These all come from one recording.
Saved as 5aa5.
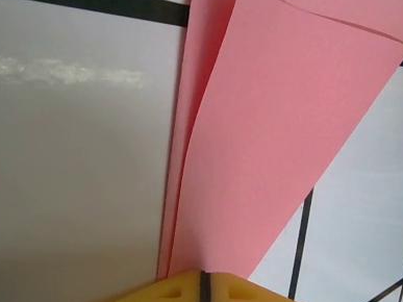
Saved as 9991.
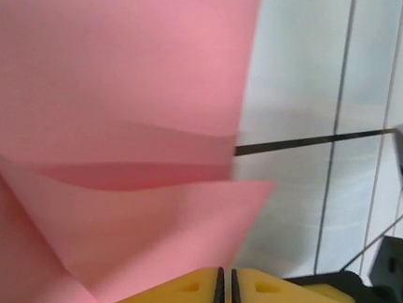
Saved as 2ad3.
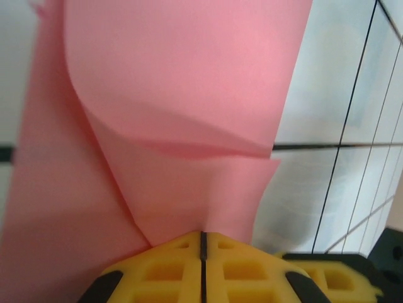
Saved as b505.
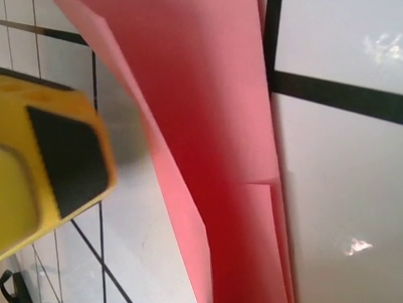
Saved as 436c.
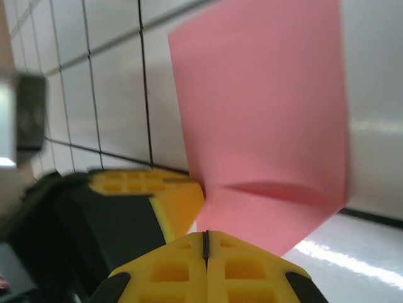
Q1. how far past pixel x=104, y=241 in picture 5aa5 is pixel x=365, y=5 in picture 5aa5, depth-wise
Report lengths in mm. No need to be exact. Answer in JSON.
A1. {"answer_mm": 42}

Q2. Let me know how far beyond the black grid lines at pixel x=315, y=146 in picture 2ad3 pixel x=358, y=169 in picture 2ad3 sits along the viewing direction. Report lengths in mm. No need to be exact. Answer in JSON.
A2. {"answer_mm": 85}

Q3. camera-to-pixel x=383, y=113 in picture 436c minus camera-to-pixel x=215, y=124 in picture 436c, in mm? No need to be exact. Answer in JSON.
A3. {"answer_mm": -57}

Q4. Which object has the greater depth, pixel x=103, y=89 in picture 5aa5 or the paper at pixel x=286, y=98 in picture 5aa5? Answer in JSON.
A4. {"answer": "paper at pixel x=286, y=98 in picture 5aa5"}

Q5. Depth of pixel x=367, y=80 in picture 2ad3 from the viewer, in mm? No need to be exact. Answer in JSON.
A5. {"answer_mm": 192}

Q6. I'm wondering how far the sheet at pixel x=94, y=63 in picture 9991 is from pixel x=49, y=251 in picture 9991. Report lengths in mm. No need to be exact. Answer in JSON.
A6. {"answer_mm": 46}

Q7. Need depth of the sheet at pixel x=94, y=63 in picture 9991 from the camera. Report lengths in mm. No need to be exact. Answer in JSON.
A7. {"answer_mm": 90}

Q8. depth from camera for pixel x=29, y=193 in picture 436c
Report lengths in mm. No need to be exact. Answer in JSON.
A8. {"answer_mm": 141}

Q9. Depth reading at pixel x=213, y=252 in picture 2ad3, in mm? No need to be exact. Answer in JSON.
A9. {"answer_mm": 74}

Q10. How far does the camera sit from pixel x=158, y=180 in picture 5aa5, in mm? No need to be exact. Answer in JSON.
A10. {"answer_mm": 81}

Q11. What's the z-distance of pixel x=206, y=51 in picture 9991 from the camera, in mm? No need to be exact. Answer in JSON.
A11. {"answer_mm": 118}

